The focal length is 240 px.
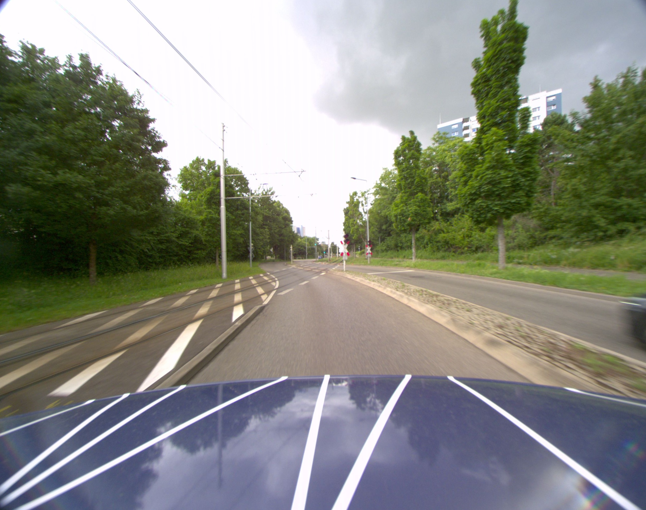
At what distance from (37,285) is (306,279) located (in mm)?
13804

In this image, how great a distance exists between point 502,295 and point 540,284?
182cm

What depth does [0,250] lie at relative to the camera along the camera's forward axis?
12.8 m

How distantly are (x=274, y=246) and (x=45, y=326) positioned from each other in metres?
64.8

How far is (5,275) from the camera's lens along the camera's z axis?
41.7 ft

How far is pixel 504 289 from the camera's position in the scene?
29.5 ft

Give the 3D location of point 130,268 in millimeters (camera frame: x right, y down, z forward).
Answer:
(-14035, 968, 17852)

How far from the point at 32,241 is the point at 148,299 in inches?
430

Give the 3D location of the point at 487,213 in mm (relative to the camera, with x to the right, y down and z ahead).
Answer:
(8140, -2034, 11684)

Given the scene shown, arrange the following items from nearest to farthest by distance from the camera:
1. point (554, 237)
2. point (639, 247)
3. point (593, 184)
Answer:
point (639, 247)
point (593, 184)
point (554, 237)

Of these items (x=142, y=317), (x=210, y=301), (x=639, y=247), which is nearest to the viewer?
(x=142, y=317)

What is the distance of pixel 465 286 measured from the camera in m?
10.3

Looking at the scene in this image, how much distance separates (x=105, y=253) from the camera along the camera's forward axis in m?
16.0

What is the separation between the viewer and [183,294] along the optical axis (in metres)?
11.0

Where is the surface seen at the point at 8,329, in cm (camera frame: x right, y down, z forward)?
(-740, 176, 580)

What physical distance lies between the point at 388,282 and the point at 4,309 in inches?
507

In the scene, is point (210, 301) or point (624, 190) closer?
point (210, 301)

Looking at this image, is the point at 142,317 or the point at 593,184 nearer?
the point at 142,317

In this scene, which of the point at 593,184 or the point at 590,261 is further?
the point at 593,184

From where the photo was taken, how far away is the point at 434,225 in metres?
25.0

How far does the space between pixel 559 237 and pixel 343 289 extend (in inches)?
617

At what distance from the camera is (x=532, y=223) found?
17141 millimetres

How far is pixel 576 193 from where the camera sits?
12785 millimetres
